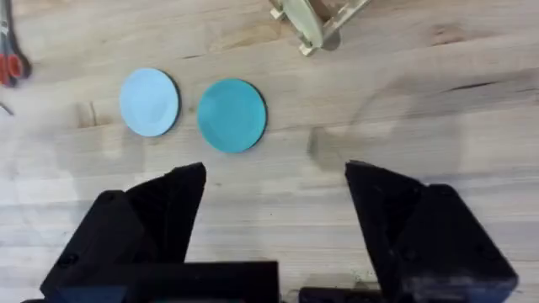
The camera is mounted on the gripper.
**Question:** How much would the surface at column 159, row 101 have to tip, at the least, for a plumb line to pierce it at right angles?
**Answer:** around 2 degrees

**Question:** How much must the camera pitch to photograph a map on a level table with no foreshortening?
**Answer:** around 18 degrees

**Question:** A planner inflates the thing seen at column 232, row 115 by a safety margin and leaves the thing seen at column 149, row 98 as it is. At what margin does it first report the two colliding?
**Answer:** around 4 centimeters

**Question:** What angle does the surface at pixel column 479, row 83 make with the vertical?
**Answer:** around 90 degrees

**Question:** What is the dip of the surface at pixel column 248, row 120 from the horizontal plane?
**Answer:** around 3 degrees

